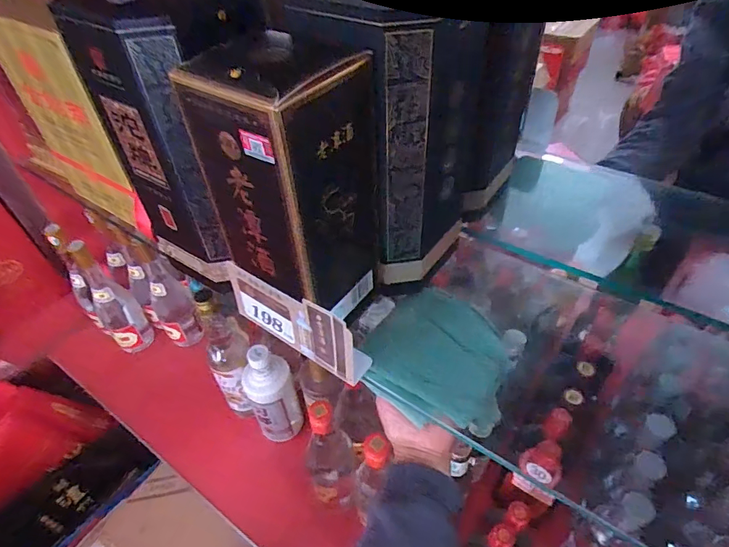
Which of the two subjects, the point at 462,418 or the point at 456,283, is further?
the point at 456,283

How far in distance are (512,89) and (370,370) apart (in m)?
0.35

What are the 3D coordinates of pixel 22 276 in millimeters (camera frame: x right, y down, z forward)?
(-789, 6, 1035)

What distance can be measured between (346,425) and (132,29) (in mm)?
533

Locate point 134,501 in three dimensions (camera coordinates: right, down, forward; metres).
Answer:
(-0.379, 0.375, 0.738)

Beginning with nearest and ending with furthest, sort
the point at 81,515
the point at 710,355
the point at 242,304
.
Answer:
the point at 242,304 → the point at 710,355 → the point at 81,515

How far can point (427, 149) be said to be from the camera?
38.6 centimetres

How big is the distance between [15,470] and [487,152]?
0.94 meters

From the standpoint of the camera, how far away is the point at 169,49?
335 millimetres

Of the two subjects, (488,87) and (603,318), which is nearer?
(488,87)

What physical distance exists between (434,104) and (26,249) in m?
1.08

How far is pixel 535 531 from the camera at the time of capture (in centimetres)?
63.1

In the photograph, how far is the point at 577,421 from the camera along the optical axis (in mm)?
711

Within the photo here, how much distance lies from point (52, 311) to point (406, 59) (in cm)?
105.0

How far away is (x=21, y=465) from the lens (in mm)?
797

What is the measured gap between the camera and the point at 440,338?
0.47m

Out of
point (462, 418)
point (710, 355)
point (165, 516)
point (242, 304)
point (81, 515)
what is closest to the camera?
point (462, 418)

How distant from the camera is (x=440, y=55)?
13.30 inches

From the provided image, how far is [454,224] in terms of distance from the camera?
0.52 meters

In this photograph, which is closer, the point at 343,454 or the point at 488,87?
the point at 488,87

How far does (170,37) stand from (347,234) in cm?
19.9

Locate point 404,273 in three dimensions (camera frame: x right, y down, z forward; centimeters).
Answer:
(4.2, 0.0, 47.0)

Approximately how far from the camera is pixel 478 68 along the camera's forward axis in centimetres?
40.5
